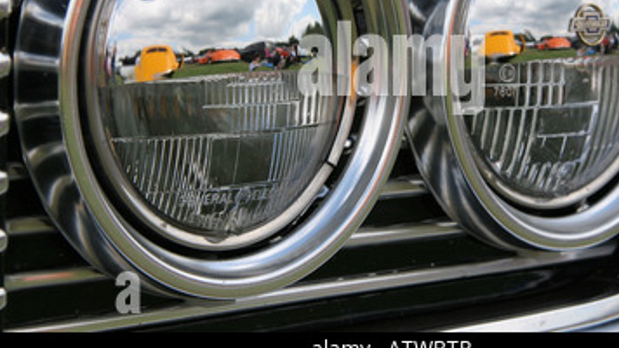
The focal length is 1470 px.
<question>how about pixel 412,0, is it farther than 44 centimetres from the camera
True or false?</question>
<answer>True.</answer>
<question>how about the headlight housing seen at 211,119, is it farther than 20 centimetres from the camera
True or false?</question>
<answer>True.</answer>
<question>how about pixel 536,206, is it farther than 30 centimetres from the camera
True or false?</question>
<answer>True.</answer>
<question>how about the chrome trim ring seen at 66,46, is it farther than 25 centimetres from the camera
True or false?</question>
<answer>True.</answer>
